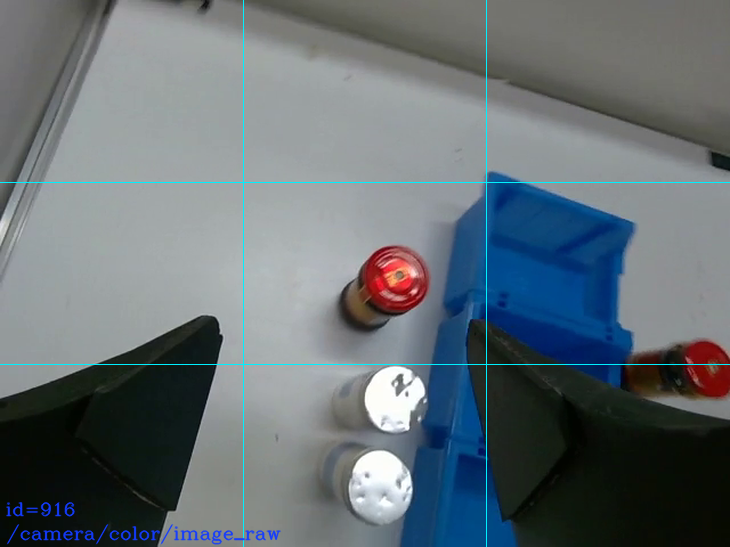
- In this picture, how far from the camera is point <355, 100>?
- Approximately 641 mm.
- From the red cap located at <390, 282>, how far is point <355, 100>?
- Approximately 338 mm.
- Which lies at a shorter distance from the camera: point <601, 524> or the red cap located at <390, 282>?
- Point <601, 524>.
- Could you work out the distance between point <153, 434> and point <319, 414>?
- Approximately 422 mm.
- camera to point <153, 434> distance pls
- Approximately 105 mm.
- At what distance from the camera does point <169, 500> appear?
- Approximately 113 mm.
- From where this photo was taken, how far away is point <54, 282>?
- Approximately 483 mm.
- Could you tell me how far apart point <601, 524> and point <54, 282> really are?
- Approximately 555 mm.
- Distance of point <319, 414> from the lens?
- Approximately 510 mm.
